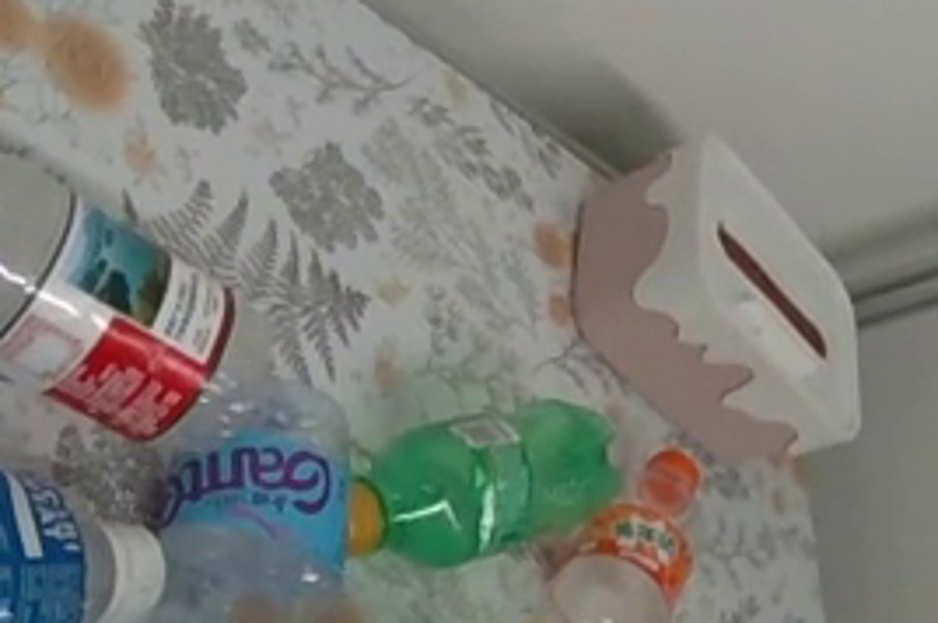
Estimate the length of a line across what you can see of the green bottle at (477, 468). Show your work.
Physical span ≈ 5.6 cm
Opposite edges: (467, 419), (495, 549)
Span in pixels = √((495 − 467)² + (549 − 419)²) = 133 px
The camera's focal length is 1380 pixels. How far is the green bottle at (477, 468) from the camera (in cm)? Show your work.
Distance = focal length × physical span ÷ span in pixels = 1380 × 5.6 ÷ 133 = 58.1 cm
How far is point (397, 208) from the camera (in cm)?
68.3
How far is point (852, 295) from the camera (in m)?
1.049
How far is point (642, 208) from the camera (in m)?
0.784
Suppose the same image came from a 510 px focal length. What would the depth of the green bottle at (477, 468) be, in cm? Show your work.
Distance = focal length × physical span ÷ span in pixels = 510 × 5.6 ÷ 133 = 21.5 cm
